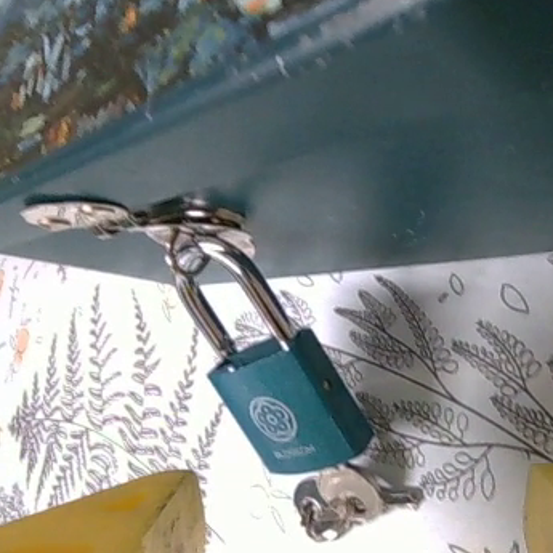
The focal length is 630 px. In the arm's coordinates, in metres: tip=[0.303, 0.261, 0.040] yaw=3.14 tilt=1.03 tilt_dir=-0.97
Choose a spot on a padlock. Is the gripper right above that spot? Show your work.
Padlock: at (292, 411)
Where the gripper would land: (468, 491)
Offset right in the image: about -0.020 m
Offset up in the image: about 0.015 m
Image right, in the arm's axes = (cos(yaw), sin(yaw)) = (cos(3.14), sin(3.14)) = (-1.000, 0.002)
Image up, in the arm's axes = (-sin(yaw), cos(yaw)) = (-0.002, -1.000)
Move = offset right * image right + offset up * image up = -0.020 * (-1.000, 0.002) + 0.015 * (-0.002, -1.000) = (0.020, -0.015) m
Target = tip + move = (0.303, 0.261) + (0.020, -0.015) = (0.323, 0.246) m
Length of the move = sqrt(0.020^2 + (-0.015)^2) = 0.025 m
Lined up (within 0.02 m)? 0.025 >= 0.02, so no
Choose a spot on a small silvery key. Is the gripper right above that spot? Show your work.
Small silvery key: at (345, 494)
Where the gripper would land: (468, 491)
Offset right in the image: about -0.025 m
Offset up in the image: about 0.000 m
Image right, in the arm's axes = (cos(yaw), sin(yaw)) = (cos(3.14), sin(3.14)) = (-1.000, 0.002)
Image up, in the arm's axes = (-sin(yaw), cos(yaw)) = (-0.002, -1.000)
Move = offset right * image right + offset up * image up = -0.025 * (-1.000, 0.002) + 0.000 * (-0.002, -1.000) = (0.025, 0.000) m
Target = tip + move = (0.303, 0.261) + (0.025, 0.000) = (0.328, 0.261) m
Length of the move = sqrt(0.025^2 + 0.000^2) = 0.025 m
Lined up (within 0.02 m)? 0.025 >= 0.02, so no
